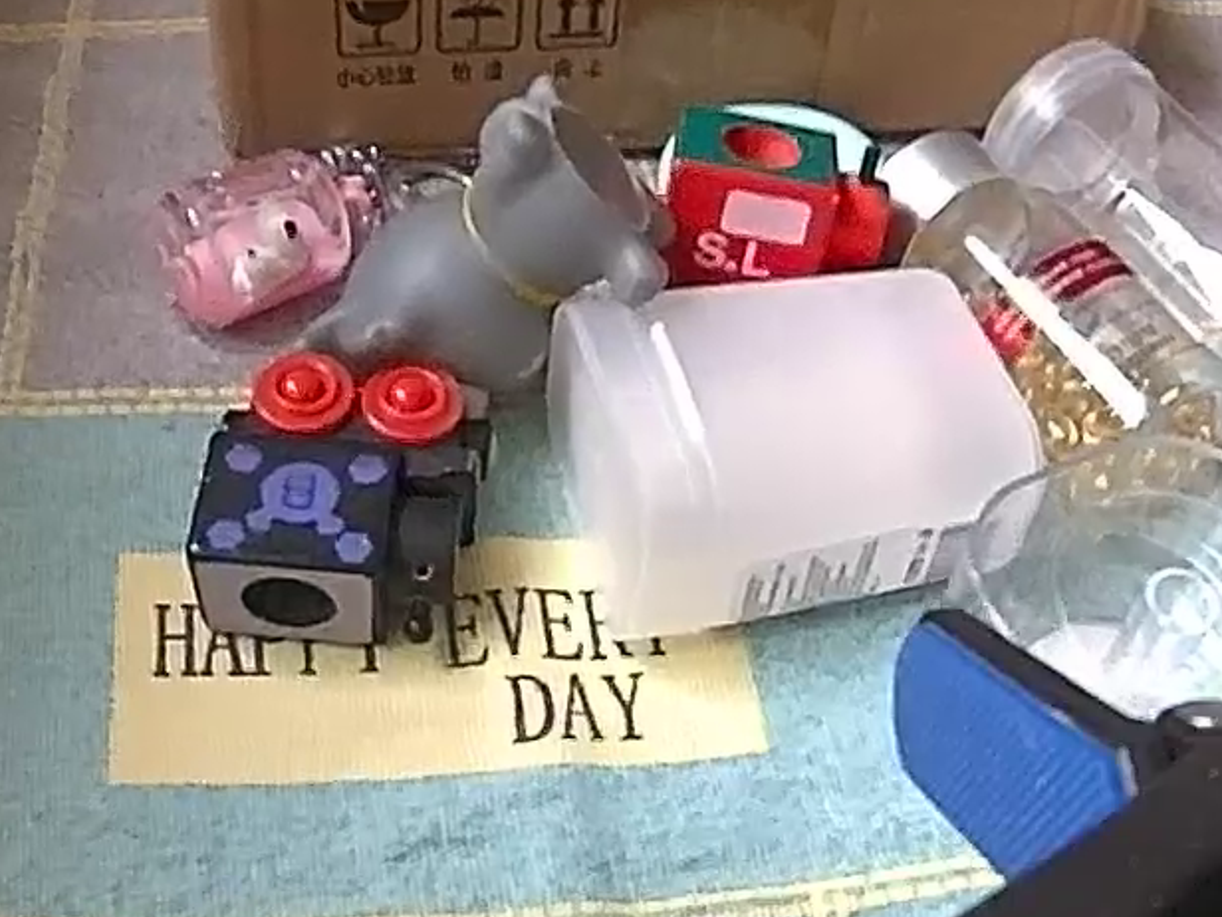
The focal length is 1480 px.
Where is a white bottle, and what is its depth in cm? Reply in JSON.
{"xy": [768, 447], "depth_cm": 25.8}
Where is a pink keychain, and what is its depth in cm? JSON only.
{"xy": [260, 233], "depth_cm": 33.0}
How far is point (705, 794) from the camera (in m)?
0.251
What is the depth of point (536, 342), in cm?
29.5
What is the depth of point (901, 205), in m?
0.324
